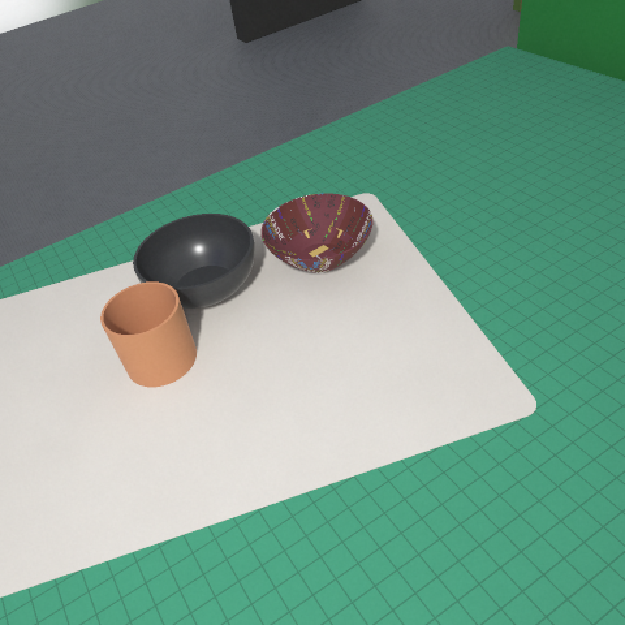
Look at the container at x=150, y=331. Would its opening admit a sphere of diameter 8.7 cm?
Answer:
no
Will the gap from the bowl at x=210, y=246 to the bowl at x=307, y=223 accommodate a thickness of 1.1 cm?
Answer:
no
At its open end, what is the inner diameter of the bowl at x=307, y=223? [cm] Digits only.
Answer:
8.2
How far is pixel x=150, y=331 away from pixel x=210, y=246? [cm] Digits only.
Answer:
13.7
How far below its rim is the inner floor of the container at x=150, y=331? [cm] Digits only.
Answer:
4.2
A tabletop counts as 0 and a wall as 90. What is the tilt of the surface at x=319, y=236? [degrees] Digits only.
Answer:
43
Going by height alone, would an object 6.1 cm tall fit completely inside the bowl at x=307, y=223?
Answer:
no
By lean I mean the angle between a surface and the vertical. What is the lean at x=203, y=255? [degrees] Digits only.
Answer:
49
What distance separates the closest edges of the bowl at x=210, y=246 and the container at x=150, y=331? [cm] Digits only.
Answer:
0.6
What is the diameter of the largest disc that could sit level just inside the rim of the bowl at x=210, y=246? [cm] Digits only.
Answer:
8.6
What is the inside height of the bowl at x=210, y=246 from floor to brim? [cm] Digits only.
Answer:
3.5
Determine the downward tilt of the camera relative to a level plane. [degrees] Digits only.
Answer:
43
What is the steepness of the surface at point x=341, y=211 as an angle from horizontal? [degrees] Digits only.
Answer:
56
